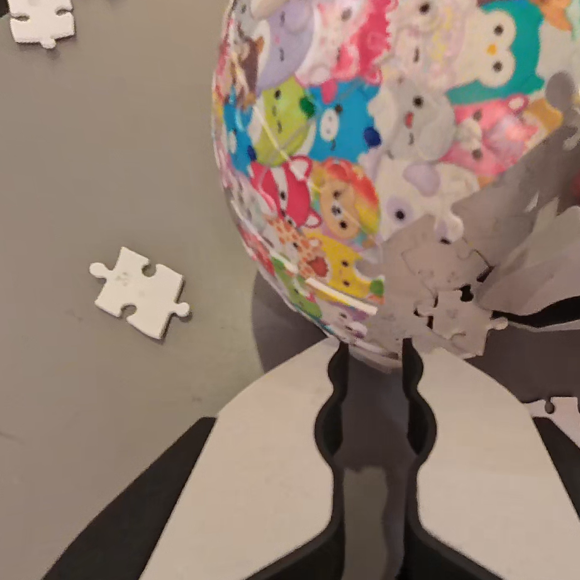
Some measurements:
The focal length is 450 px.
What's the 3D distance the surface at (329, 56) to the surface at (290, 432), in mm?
69mm
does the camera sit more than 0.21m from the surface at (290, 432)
no
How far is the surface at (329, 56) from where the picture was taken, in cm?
8.8cm
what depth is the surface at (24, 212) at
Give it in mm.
212mm
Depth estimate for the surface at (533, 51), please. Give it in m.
0.076m
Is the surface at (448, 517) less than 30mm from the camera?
no
